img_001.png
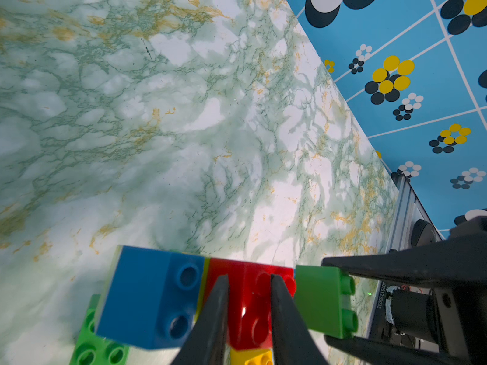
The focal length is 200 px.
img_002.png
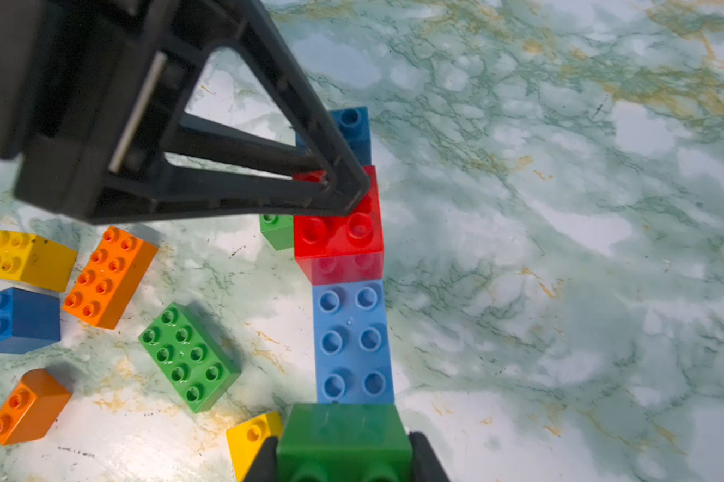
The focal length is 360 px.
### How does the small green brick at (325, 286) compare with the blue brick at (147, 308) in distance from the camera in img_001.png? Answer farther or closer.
farther

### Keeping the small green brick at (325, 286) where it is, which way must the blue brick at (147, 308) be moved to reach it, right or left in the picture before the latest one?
right

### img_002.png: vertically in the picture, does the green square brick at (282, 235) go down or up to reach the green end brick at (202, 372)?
down

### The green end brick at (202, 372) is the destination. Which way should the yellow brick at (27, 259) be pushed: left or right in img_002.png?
right

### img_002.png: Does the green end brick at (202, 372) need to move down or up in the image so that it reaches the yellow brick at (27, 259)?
up

